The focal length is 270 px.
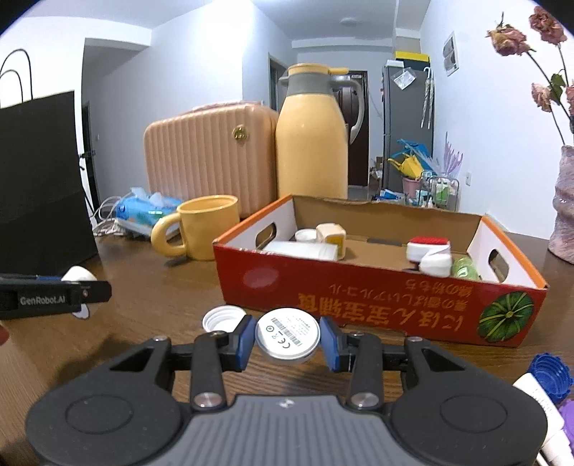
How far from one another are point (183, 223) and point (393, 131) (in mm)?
2790

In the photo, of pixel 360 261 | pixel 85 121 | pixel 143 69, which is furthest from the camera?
pixel 85 121

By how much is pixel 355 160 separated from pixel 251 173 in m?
4.13

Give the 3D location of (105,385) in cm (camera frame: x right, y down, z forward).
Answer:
(-4.8, 3.3, 5.2)

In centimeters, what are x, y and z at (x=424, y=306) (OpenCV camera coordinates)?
(11.2, 3.9, 19.8)

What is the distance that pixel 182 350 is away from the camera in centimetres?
9.4

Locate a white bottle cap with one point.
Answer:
(222, 319)

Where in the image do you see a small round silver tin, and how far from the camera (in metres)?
(287, 337), 0.135 metres

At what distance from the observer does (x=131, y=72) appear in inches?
96.48

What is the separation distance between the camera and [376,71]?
341.9 centimetres

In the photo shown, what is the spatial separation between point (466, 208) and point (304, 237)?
5.358ft

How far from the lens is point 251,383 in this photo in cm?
18.7

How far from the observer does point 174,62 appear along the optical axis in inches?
90.12

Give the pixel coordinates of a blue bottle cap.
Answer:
(551, 373)

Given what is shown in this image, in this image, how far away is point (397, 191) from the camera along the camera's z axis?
8.890 feet

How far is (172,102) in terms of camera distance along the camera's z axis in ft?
8.28

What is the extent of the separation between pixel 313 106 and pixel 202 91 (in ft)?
8.82

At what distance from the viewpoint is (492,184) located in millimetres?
1091

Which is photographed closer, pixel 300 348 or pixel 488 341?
pixel 300 348

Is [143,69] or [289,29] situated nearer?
[143,69]
